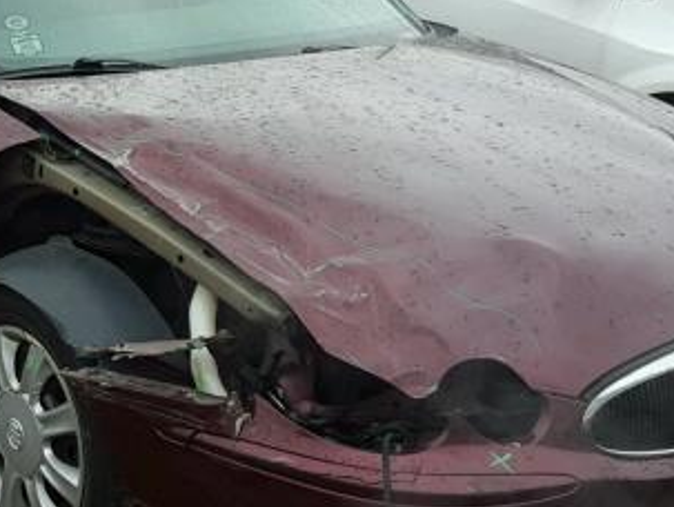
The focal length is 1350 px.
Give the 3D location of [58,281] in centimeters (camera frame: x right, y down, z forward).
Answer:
(-59, 6, 281)

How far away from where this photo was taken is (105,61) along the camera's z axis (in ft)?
10.8

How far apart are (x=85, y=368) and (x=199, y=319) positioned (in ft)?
0.93

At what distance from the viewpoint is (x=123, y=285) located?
2777 millimetres

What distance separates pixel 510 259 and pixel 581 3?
2.95 m

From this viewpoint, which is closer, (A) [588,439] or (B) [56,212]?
(A) [588,439]

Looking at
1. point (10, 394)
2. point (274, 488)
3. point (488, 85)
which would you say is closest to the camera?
point (274, 488)

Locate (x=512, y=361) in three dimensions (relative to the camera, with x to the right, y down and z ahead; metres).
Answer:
(0.31, 0.19, 2.41)

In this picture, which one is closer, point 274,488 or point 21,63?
point 274,488

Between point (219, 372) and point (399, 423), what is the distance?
0.35m

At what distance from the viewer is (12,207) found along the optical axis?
3.05m

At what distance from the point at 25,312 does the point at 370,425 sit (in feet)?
2.76

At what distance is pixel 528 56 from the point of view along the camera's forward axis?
4.01 m

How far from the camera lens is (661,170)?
123 inches

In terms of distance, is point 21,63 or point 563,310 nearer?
point 563,310

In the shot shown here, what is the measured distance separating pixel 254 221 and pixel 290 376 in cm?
32

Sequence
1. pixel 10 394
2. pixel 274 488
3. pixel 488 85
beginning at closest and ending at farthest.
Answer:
pixel 274 488 → pixel 10 394 → pixel 488 85

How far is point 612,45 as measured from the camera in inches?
203

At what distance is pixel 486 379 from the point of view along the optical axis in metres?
2.43

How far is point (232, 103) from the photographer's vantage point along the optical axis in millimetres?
3076

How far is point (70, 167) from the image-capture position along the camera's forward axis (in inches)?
112

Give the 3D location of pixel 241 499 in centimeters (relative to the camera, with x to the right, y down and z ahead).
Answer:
(-17, 44, 244)

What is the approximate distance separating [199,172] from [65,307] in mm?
394
